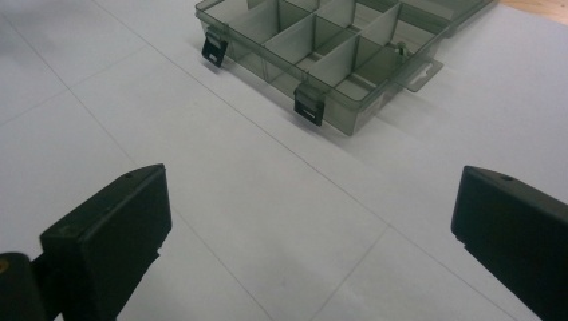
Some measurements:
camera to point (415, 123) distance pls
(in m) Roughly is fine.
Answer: 0.24 metres.
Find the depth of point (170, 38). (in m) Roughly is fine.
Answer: 0.32 metres.
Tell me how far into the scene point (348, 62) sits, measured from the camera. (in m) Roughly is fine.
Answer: 0.25 metres.
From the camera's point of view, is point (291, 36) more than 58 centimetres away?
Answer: No.
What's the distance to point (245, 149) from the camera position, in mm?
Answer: 233 millimetres.
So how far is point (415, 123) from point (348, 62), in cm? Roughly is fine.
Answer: 8 centimetres.
